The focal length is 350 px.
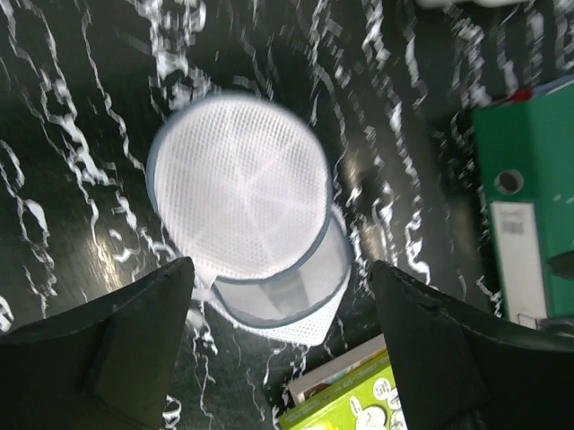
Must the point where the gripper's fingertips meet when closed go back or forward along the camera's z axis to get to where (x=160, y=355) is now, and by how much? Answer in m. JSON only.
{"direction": "back", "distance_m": 0.043}

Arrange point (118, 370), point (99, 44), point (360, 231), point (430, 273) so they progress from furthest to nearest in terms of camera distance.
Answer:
point (430, 273) > point (360, 231) > point (99, 44) > point (118, 370)

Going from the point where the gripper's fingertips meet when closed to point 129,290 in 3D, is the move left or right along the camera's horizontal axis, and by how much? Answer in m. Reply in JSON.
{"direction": "left", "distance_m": 0.044}

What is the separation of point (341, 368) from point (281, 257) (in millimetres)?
177

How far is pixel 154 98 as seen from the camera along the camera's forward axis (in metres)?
0.318

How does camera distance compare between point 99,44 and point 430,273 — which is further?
point 430,273

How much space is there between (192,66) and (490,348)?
334 millimetres

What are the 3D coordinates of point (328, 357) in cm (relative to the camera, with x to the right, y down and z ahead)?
(4.7, 16.4, 40.9)

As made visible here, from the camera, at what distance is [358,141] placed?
386mm

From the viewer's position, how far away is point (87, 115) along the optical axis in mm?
303

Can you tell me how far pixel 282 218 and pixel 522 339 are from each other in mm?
250

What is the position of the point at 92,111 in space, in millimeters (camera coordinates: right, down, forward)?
(-171, -94, 304)

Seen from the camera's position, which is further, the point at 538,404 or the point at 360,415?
the point at 360,415

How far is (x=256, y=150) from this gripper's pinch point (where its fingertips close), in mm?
180

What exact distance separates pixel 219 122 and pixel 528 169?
331mm

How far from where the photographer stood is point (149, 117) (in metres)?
0.318

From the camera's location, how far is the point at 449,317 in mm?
84

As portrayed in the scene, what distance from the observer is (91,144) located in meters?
0.306

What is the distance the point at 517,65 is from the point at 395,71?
0.184 meters

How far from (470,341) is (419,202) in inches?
14.70

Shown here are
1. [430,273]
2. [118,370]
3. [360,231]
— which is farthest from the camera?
[430,273]

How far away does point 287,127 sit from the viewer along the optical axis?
1.019 ft

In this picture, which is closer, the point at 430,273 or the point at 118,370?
the point at 118,370

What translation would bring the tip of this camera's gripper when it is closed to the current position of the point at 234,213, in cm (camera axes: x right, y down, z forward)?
(-4.3, -2.3, 14.5)

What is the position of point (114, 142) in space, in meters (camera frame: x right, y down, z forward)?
(-0.156, -0.068, 0.312)

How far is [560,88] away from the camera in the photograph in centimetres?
37.4

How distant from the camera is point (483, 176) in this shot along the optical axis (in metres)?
0.427
